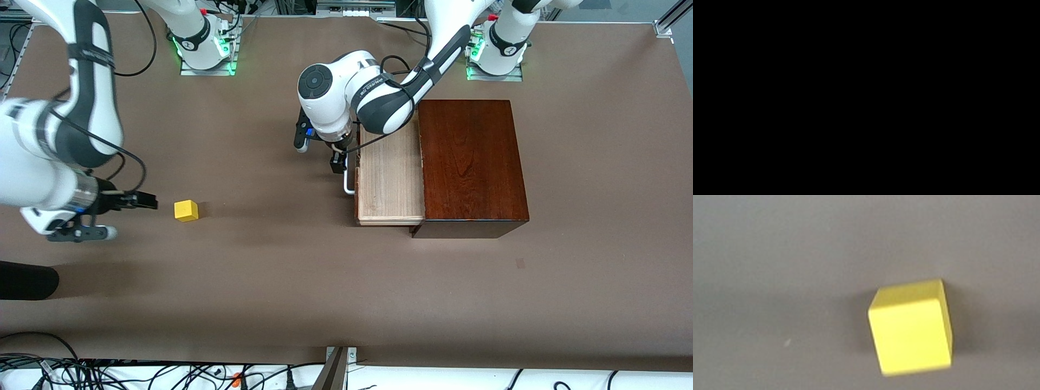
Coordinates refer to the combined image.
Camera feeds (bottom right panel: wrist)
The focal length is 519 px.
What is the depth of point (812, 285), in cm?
40.2
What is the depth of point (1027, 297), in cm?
39.1
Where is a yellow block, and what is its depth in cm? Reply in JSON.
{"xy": [913, 329], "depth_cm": 35.5}
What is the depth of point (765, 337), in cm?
41.7
